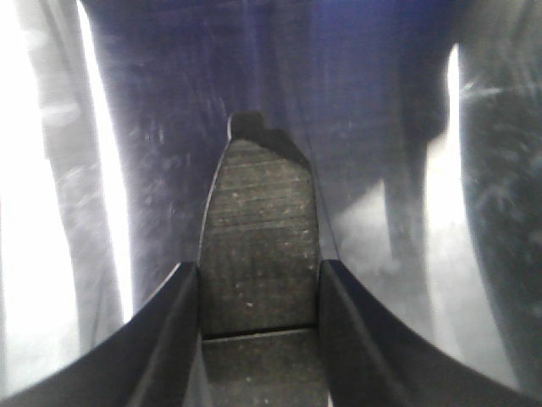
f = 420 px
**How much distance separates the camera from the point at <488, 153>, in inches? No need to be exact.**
12

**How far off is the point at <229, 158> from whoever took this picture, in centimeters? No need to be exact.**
12

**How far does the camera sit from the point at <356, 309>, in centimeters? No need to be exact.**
9

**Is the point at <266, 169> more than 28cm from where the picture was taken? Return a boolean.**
false

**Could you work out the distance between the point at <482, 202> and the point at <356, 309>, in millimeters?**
239

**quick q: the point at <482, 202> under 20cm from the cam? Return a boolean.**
false

